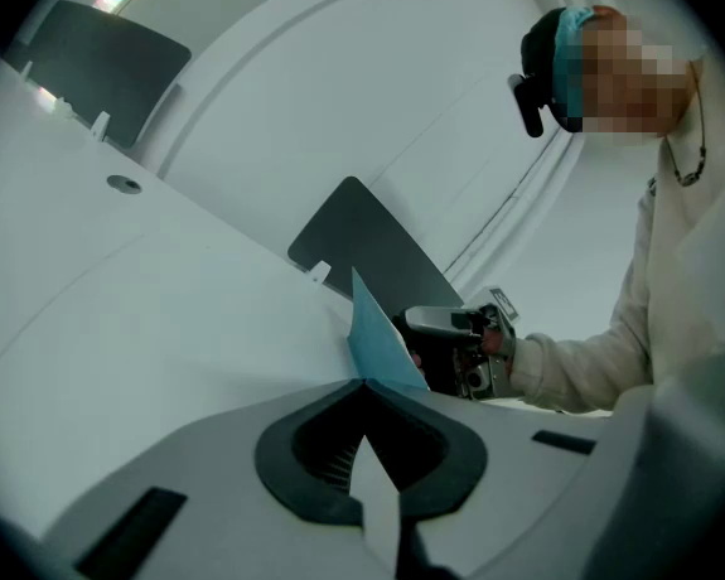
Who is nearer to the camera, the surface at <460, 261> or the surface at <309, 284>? surface at <309, 284>
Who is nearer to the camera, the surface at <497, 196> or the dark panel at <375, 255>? dark panel at <375, 255>
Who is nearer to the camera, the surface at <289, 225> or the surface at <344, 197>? surface at <344, 197>
